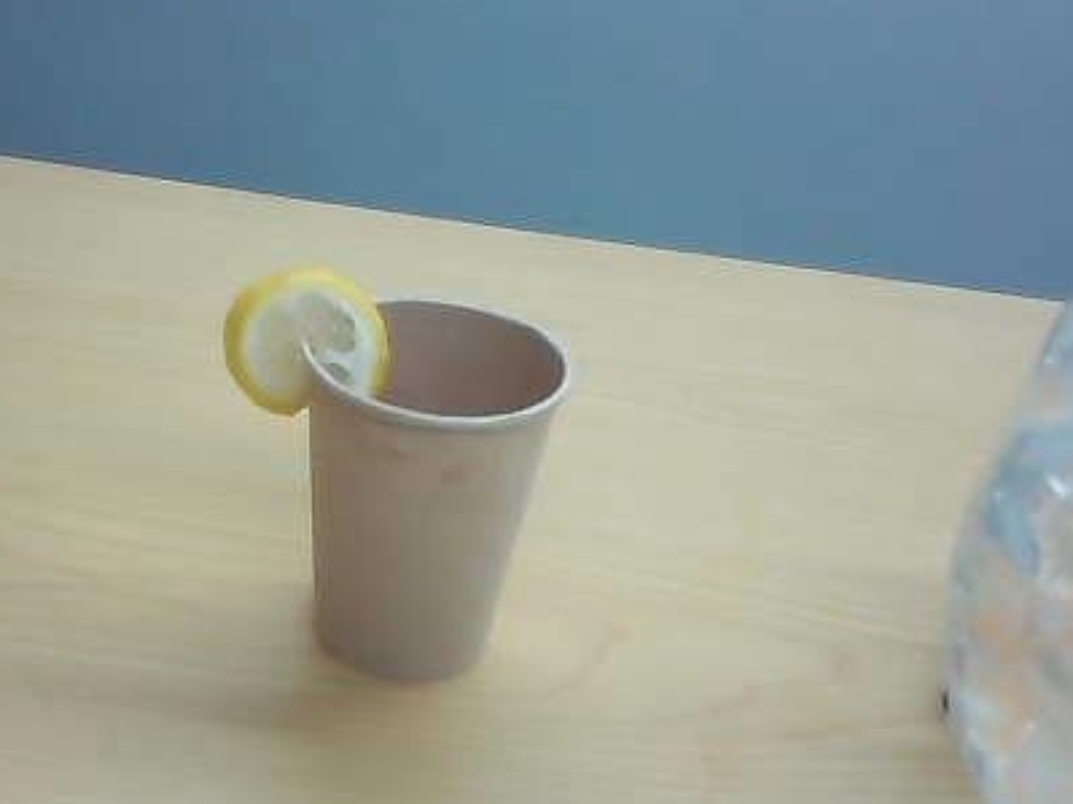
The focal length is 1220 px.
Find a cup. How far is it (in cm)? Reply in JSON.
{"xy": [418, 463], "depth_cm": 30.7}
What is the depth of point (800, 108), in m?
0.677
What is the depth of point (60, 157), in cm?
74.3
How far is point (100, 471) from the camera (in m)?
0.436
